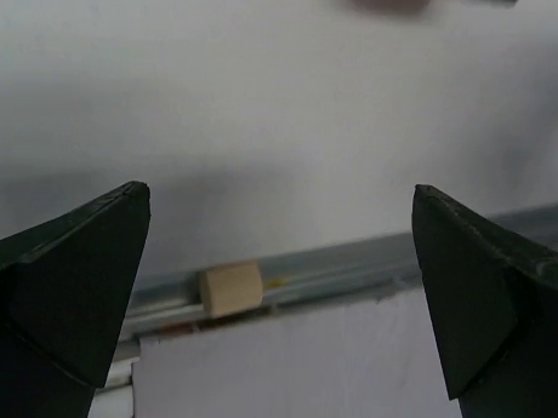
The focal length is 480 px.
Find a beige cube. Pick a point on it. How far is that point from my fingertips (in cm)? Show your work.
Where the fingertips would meet: at (278, 194), depth ≈ 14.9 cm
Beige cube: at (229, 287), depth ≈ 25.8 cm
Ahead = object depth - fingertip depth = 25.8 - 14.9 = 10.9 cm
Right of the fingertips ≈ -3.0 cm
Down from the fingertips ≈ 6.3 cm
Total distance = sqrt(ahead^2 + right^2 + down^2) = sqrt(10.9^2 + (-3.0)^2 + 6.3^2) = 12.9 cm
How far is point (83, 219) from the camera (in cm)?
10.8
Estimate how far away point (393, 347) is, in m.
0.340
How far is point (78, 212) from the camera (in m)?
0.114
